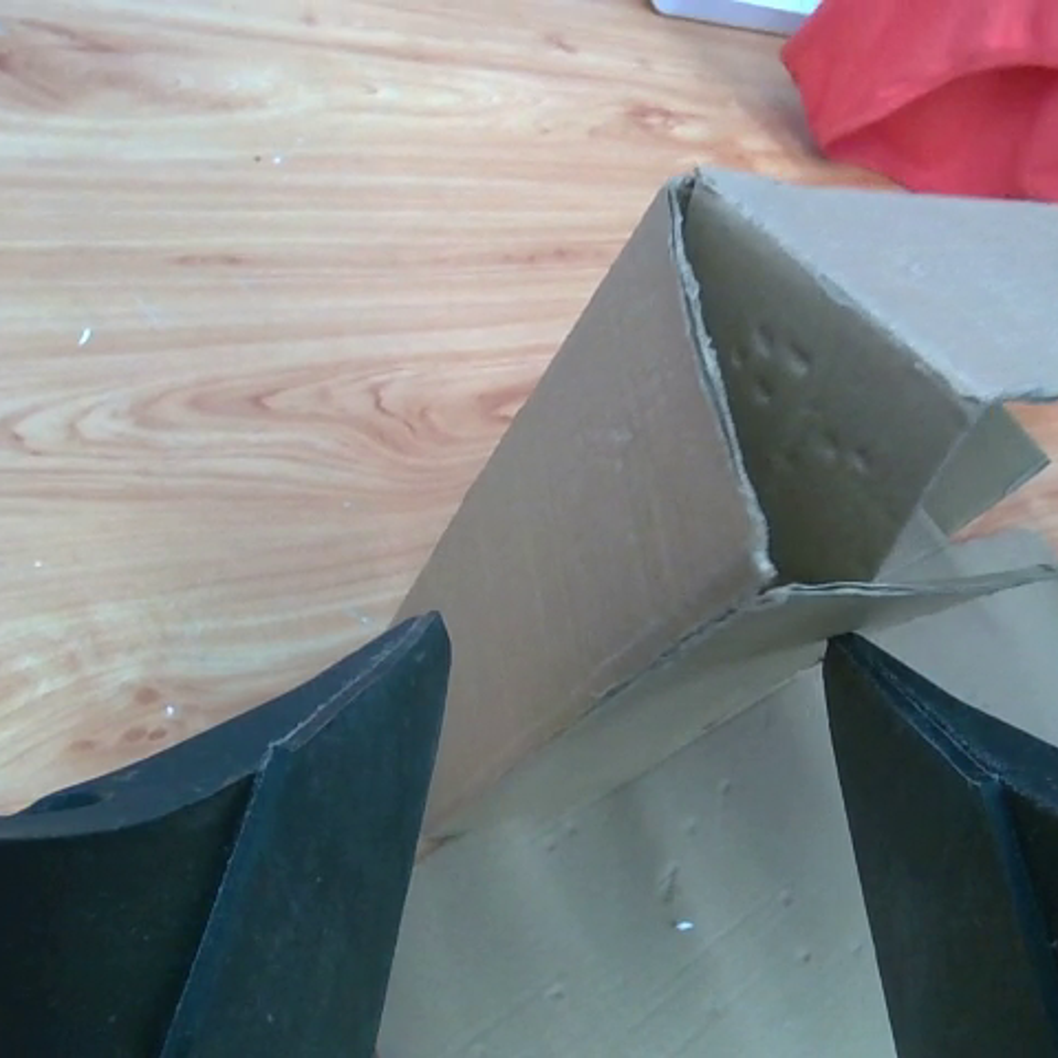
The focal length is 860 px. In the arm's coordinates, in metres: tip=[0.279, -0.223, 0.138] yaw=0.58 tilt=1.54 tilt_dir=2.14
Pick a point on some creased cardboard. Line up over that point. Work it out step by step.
Creased cardboard: pixel (763, 292)
Spot straight below the gripper: (633, 643)
Gap right in the image ≈ -0.007 m, ignoring height (the point only appears right of the landing spot because of the viewpoint)
Gap up in the image ≈ 0.019 m
Image right, in the arm's axes = (cos(yaw), sin(yaw)) = (cos(0.58), sin(0.58)) = (0.836, 0.548)
Image up, in the arm's axes = (-sin(yaw), cos(yaw)) = (-0.548, 0.836)
Move = gap right × image right + gap up × image up = -0.007 × (0.836, 0.548) + 0.019 × (-0.548, 0.836) = (-0.016, 0.012) m
Target = tip + move = (0.279, -0.223) + (-0.016, 0.012) = (0.263, -0.211) m
Length of the move = √((-0.016)² + 0.012²) = 0.02000 m
Already lined up (within 0.02 m)? 0.02000 ≥ 0.02, so no
